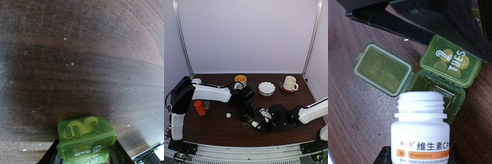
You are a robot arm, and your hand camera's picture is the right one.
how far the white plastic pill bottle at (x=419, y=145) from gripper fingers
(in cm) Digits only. 2.5
